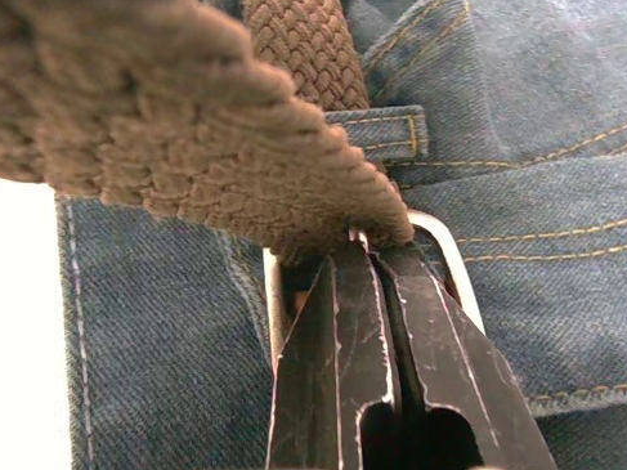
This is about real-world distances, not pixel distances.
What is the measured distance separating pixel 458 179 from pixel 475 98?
2.5 cm

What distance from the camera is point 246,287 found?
107 millimetres

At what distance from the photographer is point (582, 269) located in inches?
4.34

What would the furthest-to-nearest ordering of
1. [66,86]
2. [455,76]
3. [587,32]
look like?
[587,32]
[455,76]
[66,86]

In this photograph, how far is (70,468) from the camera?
10.2 centimetres

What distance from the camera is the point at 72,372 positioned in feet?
0.332

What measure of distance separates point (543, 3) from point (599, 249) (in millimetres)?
95

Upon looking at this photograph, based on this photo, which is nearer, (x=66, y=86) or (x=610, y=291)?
(x=66, y=86)

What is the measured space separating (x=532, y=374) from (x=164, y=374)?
73mm

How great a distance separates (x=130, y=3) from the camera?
4.3 cm

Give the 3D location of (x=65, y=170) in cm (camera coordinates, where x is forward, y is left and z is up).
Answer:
(6.4, 3.1, 0.8)

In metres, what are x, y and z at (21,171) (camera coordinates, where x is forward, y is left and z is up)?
(0.064, 0.036, 0.008)

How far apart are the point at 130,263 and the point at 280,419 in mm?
65

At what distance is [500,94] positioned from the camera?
140 mm

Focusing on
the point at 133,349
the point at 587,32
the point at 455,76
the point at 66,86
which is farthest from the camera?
the point at 587,32

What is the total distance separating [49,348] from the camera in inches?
4.48

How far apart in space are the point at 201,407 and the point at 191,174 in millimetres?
54

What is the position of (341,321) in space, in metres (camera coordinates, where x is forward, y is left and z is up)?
(0.066, -0.004, -0.011)

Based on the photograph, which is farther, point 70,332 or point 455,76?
point 455,76

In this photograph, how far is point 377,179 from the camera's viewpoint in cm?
7.0

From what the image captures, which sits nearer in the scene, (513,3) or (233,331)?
(233,331)

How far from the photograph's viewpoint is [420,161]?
0.121 m

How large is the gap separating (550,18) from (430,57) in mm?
62
